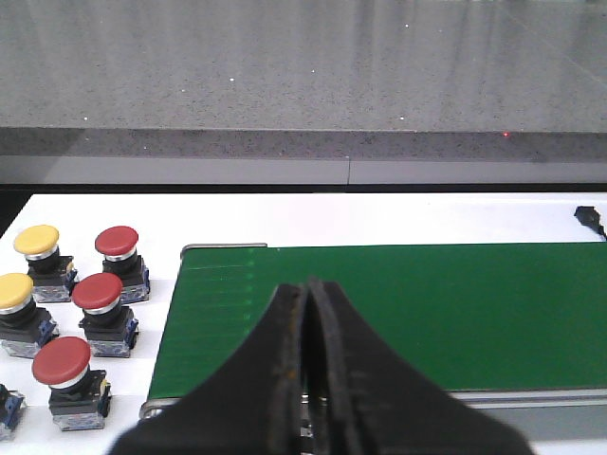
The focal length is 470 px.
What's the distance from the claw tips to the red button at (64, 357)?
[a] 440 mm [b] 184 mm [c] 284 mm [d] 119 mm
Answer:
[c] 284 mm
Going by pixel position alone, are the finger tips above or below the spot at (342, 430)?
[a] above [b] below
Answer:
[a] above
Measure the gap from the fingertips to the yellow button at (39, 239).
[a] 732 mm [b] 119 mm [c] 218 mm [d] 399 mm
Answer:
[d] 399 mm
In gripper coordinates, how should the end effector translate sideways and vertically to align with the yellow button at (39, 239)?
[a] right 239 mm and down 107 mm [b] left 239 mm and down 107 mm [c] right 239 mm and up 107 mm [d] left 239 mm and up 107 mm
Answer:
[b] left 239 mm and down 107 mm
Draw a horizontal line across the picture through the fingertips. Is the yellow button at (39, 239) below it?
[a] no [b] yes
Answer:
[a] no
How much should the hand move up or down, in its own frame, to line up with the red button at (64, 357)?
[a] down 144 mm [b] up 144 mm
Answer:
[a] down 144 mm
